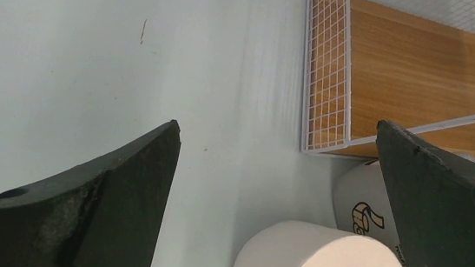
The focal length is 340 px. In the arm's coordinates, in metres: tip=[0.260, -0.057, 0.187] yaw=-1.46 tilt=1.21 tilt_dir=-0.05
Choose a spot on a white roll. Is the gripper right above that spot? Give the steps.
White roll: pixel (317, 260)
Spot straight below the gripper: (203, 158)
Error right in the picture ≈ 0.060 m
Error up in the picture ≈ -0.073 m
Picture right, in the arm's axes = (cos(yaw), sin(yaw)) = (cos(-1.46), sin(-1.46)) = (0.111, -0.994)
Picture up, in the arm's axes = (-sin(yaw), cos(yaw)) = (0.994, 0.111)
Move = error right × picture right + error up × picture up = 0.060 × (0.111, -0.994) + (-0.073) × (0.994, 0.111) = (-0.066, -0.068) m
Goal = tip + move = (0.260, -0.057) + (-0.066, -0.068) = (0.194, -0.125) m
Length of the move = √((-0.066)² + (-0.068)²) = 0.095 m
Lined up (within 0.02 m)? 0.095 ≥ 0.02, so no
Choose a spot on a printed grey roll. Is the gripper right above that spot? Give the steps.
Printed grey roll: pixel (360, 200)
Spot straight below the gripper: (203, 158)
Error right in the picture ≈ 0.135 m
Error up in the picture ≈ -0.038 m
Picture right, in the arm's axes = (cos(yaw), sin(yaw)) = (cos(-1.46), sin(-1.46)) = (0.111, -0.994)
Picture up, in the arm's axes = (-sin(yaw), cos(yaw)) = (0.994, 0.111)
Move = error right × picture right + error up × picture up = 0.135 × (0.111, -0.994) + (-0.038) × (0.994, 0.111) = (-0.023, -0.138) m
Goal = tip + move = (0.260, -0.057) + (-0.023, -0.138) = (0.237, -0.195) m
Length of the move = √((-0.023)² + (-0.138)²) = 0.140 m
Lined up (within 0.02 m)? 0.140 ≥ 0.02, so no
